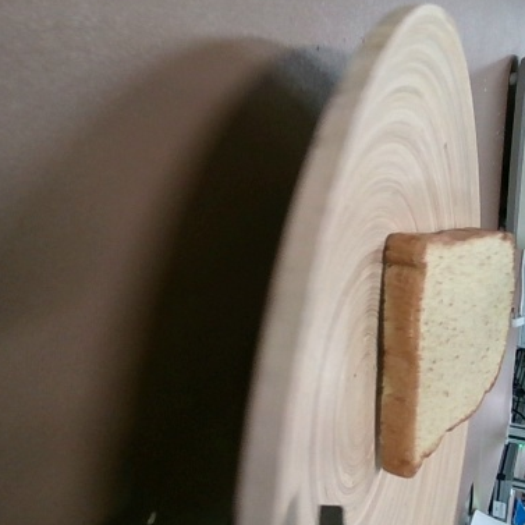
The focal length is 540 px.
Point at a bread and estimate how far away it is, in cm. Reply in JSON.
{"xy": [449, 281], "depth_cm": 23.6}
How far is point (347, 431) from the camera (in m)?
0.202
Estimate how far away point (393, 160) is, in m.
0.200
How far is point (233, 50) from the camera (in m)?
0.152
